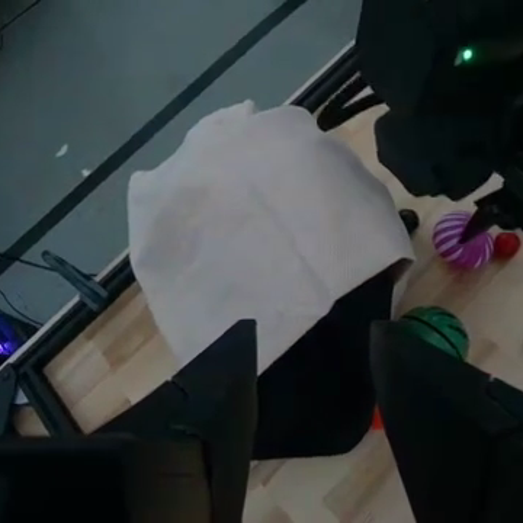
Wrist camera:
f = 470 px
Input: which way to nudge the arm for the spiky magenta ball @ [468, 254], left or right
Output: Right.
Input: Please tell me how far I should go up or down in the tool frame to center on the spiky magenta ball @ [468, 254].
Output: 7.7 cm down.
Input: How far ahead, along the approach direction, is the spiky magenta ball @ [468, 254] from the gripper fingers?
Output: Approx. 29.9 cm.
